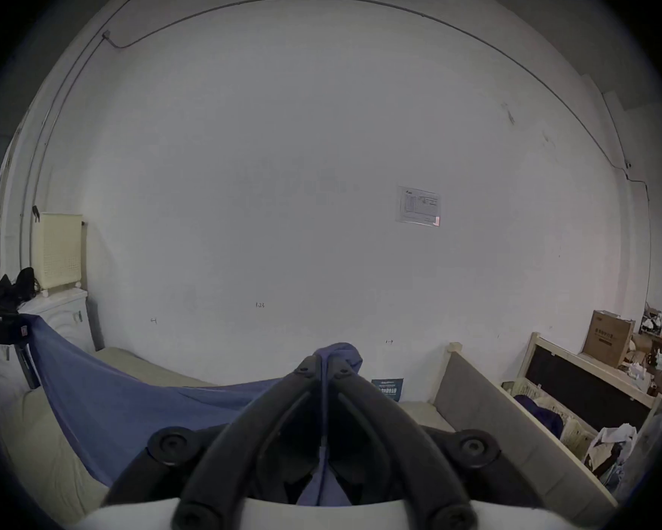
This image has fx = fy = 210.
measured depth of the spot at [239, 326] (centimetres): 90
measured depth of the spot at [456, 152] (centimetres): 86
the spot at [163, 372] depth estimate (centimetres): 84
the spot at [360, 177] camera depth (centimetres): 87
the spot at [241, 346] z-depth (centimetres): 91
